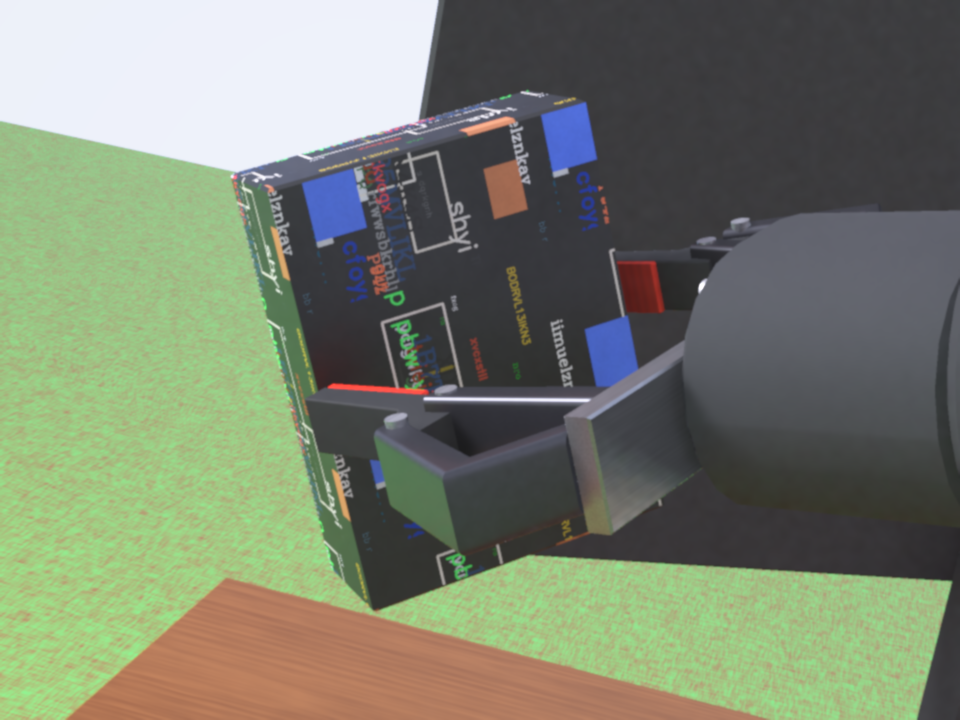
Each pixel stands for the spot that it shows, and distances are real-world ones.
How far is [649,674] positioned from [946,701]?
175.6cm

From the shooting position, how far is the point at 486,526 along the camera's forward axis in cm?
32.8

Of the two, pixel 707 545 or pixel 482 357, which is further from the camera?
pixel 707 545

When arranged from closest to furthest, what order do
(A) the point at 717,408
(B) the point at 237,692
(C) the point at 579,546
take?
(A) the point at 717,408, (C) the point at 579,546, (B) the point at 237,692

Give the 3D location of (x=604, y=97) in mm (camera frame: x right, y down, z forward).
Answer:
(43, -90, 630)

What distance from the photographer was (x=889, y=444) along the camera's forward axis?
0.318m

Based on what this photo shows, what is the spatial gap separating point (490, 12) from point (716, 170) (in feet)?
0.332

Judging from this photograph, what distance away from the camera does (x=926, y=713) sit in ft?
2.412

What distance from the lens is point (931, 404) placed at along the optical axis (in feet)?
1.019

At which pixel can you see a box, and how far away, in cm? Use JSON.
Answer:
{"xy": [435, 298], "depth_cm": 40.6}

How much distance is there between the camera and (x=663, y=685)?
242.8 cm

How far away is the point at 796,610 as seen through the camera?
278.2cm

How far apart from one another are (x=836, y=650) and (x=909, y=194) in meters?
2.069

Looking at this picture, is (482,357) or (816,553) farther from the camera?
(816,553)

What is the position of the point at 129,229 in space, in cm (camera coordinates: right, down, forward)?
(-86.1, -32.1, 451.9)

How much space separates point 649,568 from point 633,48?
7.449ft

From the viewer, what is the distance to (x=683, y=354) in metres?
0.346

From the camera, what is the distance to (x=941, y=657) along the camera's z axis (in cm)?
72.8
